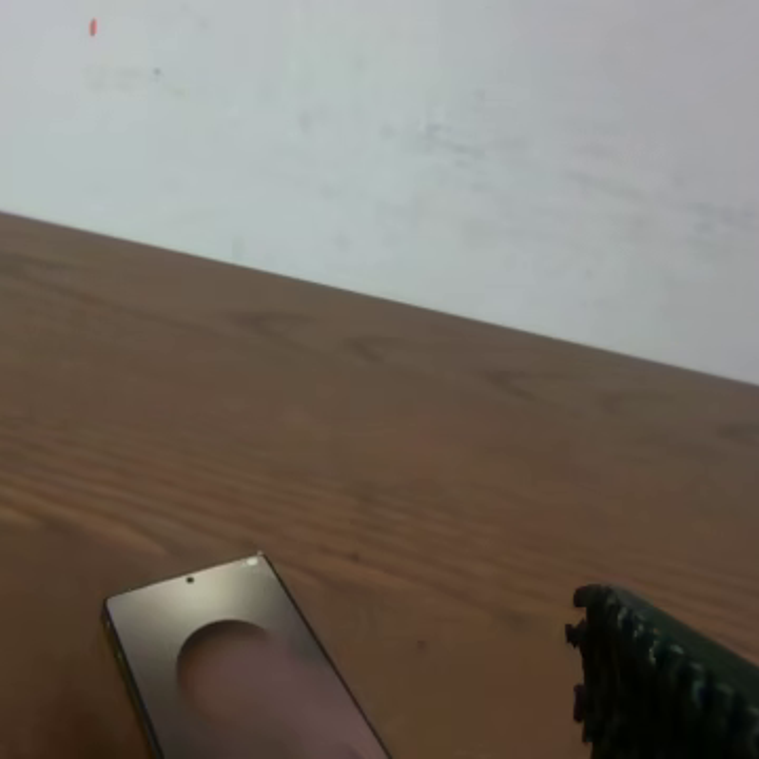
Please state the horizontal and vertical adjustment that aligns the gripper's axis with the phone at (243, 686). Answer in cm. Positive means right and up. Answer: [-1.7, -14.8]
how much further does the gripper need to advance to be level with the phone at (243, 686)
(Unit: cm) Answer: 11.3
